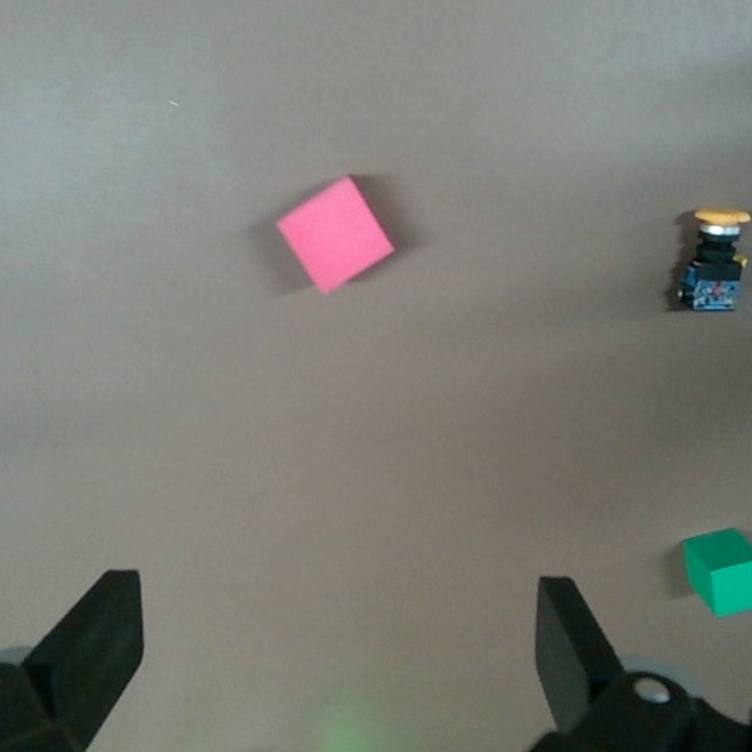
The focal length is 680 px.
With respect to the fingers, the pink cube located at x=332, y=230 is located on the left.
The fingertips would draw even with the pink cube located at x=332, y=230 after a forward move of 31.2 centimeters.
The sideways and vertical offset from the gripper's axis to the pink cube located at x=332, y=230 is 2.4 centimeters to the left and 12.4 centimeters up.
